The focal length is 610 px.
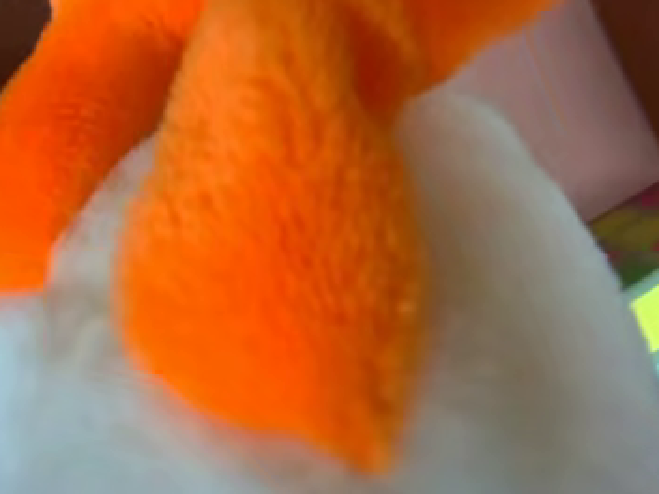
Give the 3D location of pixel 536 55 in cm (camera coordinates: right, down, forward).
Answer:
(6.8, -6.4, 20.5)

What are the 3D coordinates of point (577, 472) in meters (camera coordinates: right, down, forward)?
(0.025, 0.023, 0.064)

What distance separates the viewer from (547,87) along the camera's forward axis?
0.679ft

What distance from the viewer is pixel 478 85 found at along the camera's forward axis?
20.5cm

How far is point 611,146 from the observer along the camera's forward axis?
0.21 meters

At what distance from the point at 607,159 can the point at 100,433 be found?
200 mm

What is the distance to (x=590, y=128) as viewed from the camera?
0.21m

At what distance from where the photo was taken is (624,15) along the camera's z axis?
193 millimetres

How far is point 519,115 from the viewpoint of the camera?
0.21 m

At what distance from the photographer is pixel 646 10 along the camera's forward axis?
0.18m

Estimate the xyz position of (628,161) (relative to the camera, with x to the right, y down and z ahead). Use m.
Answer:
(0.101, -0.029, 0.214)

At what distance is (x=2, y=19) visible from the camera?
121mm

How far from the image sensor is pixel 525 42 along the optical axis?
0.20m
